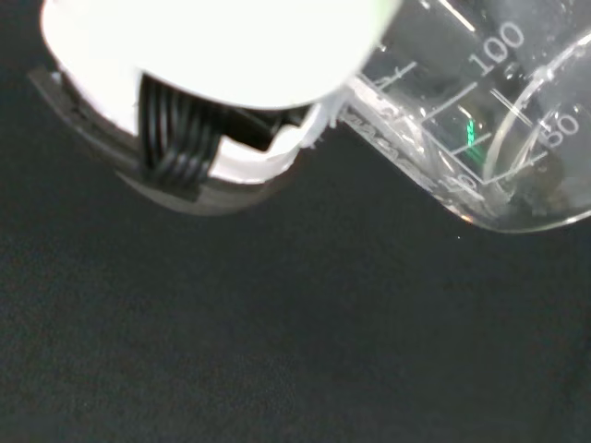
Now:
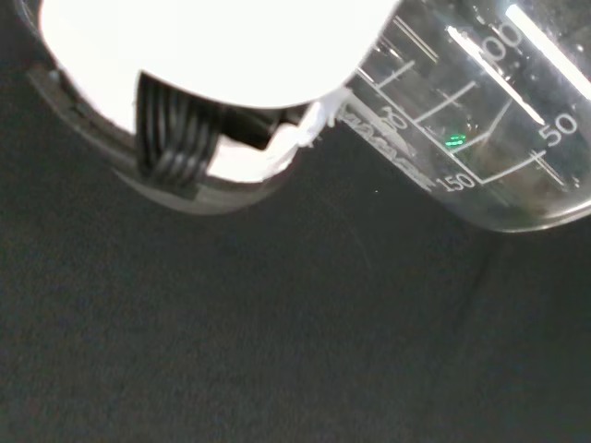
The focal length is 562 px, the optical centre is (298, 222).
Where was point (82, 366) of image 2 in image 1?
[146, 417]
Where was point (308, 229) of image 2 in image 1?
[383, 278]
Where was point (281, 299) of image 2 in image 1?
[355, 354]
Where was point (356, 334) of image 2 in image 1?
[445, 400]
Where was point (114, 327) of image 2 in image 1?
[179, 376]
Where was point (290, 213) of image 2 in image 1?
[362, 261]
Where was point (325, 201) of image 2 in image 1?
[400, 249]
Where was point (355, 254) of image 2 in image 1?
[437, 307]
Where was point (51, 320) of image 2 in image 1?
[118, 366]
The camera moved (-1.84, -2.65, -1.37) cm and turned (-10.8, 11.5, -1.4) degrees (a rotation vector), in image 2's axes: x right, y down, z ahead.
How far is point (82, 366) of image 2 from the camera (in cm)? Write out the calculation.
Same point in image 1: (146, 417)
Lens distortion: small
With the camera's turn undone = (146, 417) rotated by (10.8, -11.5, 1.4) degrees = (23, 309)
Shift in x = 23 - 82 = -59 px
Pixels from centre = 23 - 298 = -275 px
Depth = (focal length × move right - pixels from centre × move ahead) / shift = (562 × (-1.84) - (-275) × (-1.37)) / (-59) = (-1034.08 - 376.75) / (-59) = -1410.83 / (-59) = 23.9 cm
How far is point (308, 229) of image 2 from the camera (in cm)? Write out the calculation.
Same point in image 1: (383, 278)
Lens distortion: small
With the camera's turn undone = (383, 278) rotated by (10.8, -11.5, 1.4) degrees = (269, 172)
Shift in y = 172 - 229 = -57 px
Pixels from centre = 172 - 222 = -50 px
Depth = (focal length × move down - pixels from centre × move ahead) / shift = (562 × (-2.65) - (-50) × (-1.37)) / (-57) = (-1489.3 - 68.5) / (-57) = -1557.8 / (-57) = 27.3 cm
